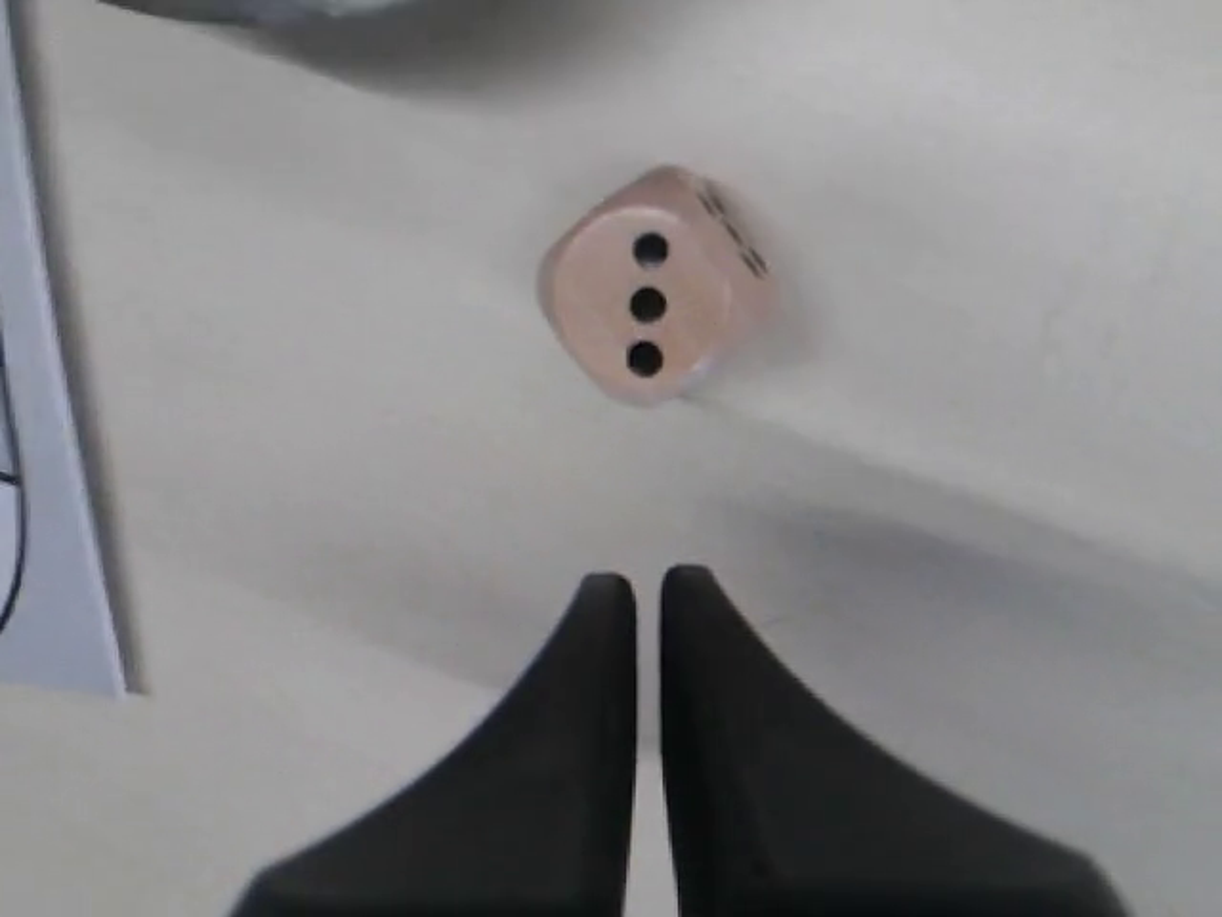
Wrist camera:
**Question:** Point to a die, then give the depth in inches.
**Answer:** (653, 285), 5.5 inches

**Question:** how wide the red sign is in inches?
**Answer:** No red sign in view.

